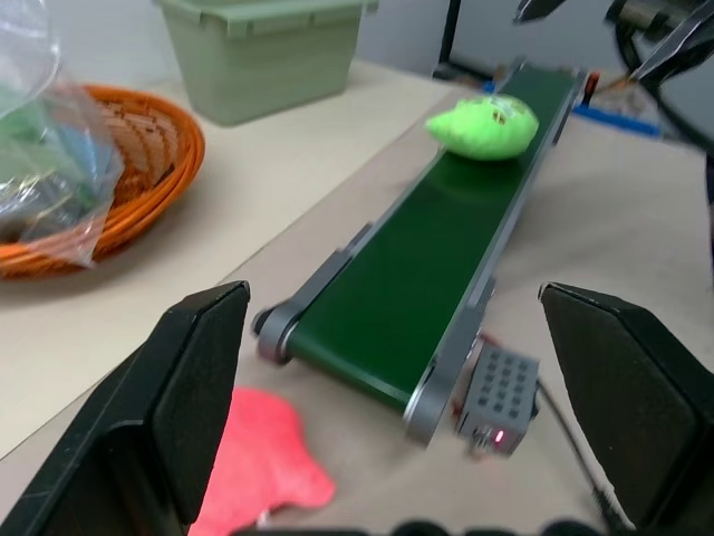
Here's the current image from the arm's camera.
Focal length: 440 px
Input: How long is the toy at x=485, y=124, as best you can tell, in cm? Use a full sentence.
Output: In real life, the toy at x=485, y=124 is about 10.6 centimeters long.
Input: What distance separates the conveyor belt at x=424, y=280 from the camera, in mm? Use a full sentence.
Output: The conveyor belt at x=424, y=280 lies at roughly 290 millimeters from the camera.
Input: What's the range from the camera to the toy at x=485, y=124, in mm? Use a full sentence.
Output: The z-distance from the camera to the toy at x=485, y=124 is 388 millimeters.
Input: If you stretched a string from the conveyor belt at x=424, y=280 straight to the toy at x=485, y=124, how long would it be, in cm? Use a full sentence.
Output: The straight-line distance between the conveyor belt at x=424, y=280 and the toy at x=485, y=124 is 18.2 centimeters.
